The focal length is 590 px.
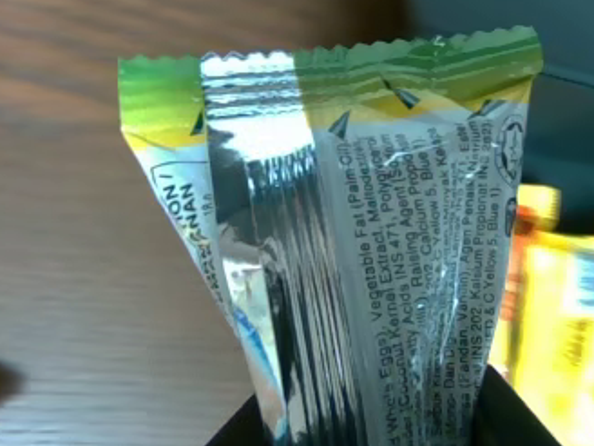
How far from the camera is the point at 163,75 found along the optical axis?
0.086 metres

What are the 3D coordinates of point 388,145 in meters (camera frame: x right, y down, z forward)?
(0.013, -0.011, 0.081)

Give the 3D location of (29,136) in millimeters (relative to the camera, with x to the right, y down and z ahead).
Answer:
(-98, -33, 233)

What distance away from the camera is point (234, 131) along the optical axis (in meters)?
0.083

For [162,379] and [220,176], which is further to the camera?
[162,379]

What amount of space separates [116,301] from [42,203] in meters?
0.045

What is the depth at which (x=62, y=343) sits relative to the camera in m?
0.227

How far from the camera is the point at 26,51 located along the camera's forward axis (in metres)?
0.235

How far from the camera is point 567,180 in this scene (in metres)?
0.271

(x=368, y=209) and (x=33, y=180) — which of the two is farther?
(x=33, y=180)

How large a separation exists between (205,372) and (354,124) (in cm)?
17.3

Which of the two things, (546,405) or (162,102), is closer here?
(162,102)

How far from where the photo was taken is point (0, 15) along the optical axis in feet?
0.771

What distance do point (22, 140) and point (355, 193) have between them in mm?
188

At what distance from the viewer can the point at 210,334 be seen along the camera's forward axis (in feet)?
0.776

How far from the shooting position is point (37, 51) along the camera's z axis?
236mm

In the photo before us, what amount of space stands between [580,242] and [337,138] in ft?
0.619

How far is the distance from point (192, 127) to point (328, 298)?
0.098 feet

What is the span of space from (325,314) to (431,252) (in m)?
0.017

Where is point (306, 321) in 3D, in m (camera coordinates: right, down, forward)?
(0.002, 0.013, 0.079)

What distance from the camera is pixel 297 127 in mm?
82
